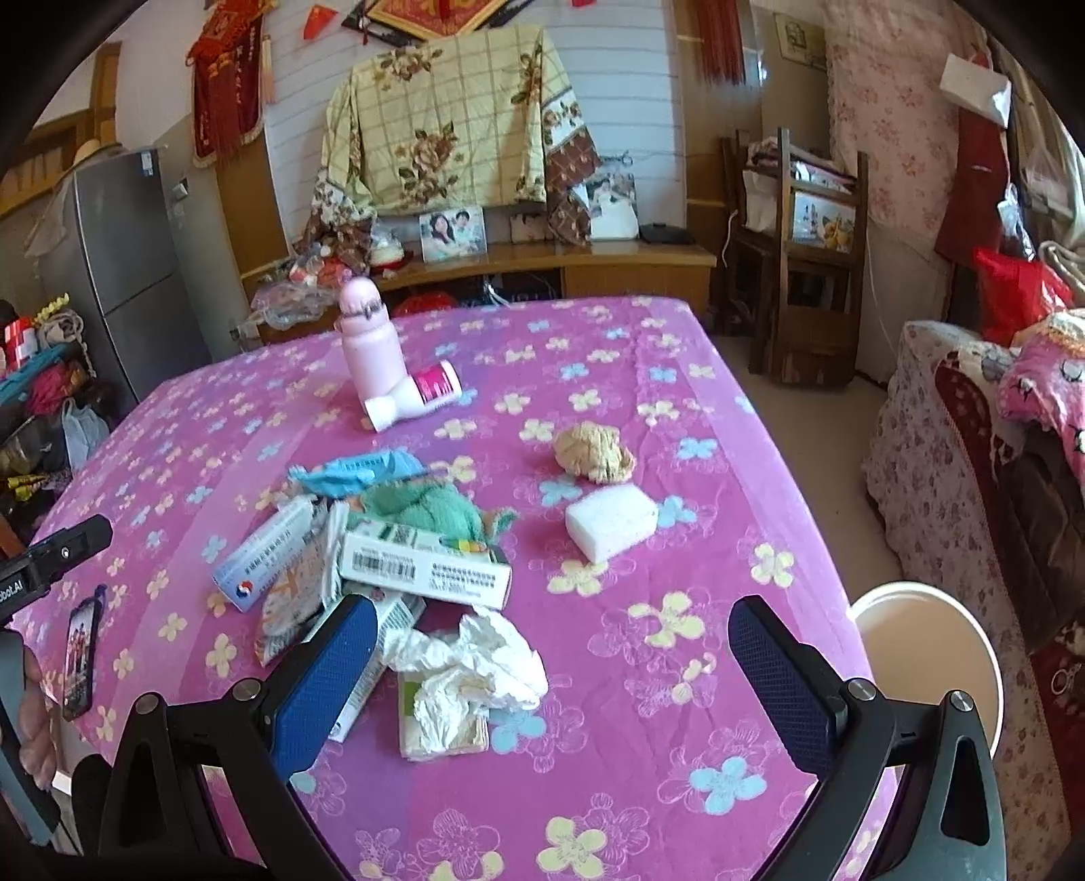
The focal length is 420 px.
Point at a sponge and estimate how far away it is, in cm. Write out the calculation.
Pixel: (608, 521)
Endpoints: (597, 490), (628, 548)
Size in pixels = √((628 - 597)² + (548 - 490)²) = 66 px
Physical size ≈ 4.8 cm
Depth = focal length · physical size / size in pixels = 420 · 4.8 / 66 = 30.5 cm
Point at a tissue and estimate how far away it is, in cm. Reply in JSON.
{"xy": [491, 668], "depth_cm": 19.3}
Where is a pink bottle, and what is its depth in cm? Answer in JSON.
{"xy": [371, 341], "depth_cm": 42.2}
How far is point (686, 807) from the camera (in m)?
0.165
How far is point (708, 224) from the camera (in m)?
1.385
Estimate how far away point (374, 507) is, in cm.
31.7
